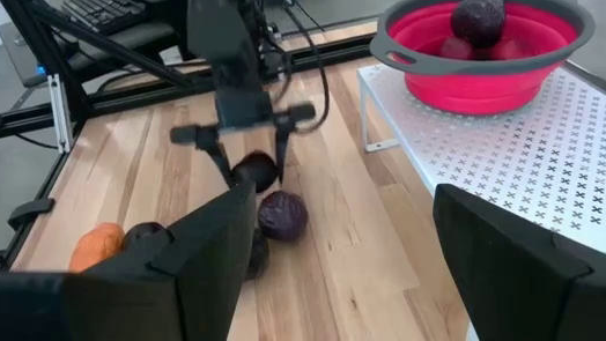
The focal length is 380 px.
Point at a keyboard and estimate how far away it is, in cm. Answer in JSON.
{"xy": [103, 9], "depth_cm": 105.3}
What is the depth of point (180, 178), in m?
0.592
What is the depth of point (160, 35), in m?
0.960
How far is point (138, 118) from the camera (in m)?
0.763
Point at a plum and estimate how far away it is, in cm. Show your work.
Location: (478, 16)
Edge pixels: (451, 21), (504, 21)
Apparent size = 504 - 451 = 53 px
True size ≈ 5.5 cm
Distance = focal length * true size / apparent size = 380 * 5.5 / 53 = 39.4 cm
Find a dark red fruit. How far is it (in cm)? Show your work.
Location: (282, 212)
Edge pixels: (277, 238), (288, 193)
Apparent size = sqrt((288 - 277)^2 + (238 - 193)^2) = 46 px
True size ≈ 5.4 cm
Distance = focal length * true size / apparent size = 380 * 5.4 / 46 = 44.6 cm
